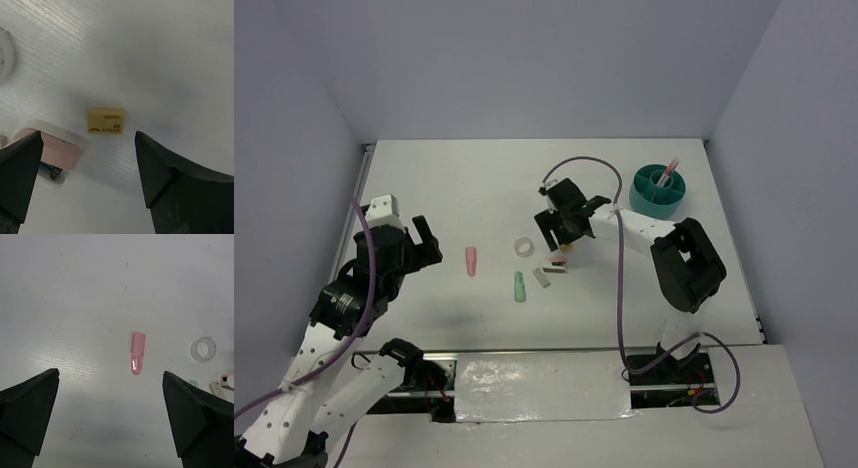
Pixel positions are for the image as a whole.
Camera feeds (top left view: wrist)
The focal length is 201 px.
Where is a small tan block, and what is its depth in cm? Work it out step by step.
Location: (106, 120)
Edge pixels: (87, 120), (123, 121)
Apparent size = sqrt((123 - 87)^2 + (121 - 120)^2) = 36 px
True size ≈ 3.2 cm
Depth = focal length * true size / apparent size = 201 * 3.2 / 36 = 17.9 cm
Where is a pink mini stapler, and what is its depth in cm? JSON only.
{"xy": [56, 150], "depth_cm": 17.6}
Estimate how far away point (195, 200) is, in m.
0.061
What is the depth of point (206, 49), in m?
0.167
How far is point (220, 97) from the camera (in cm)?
18.1
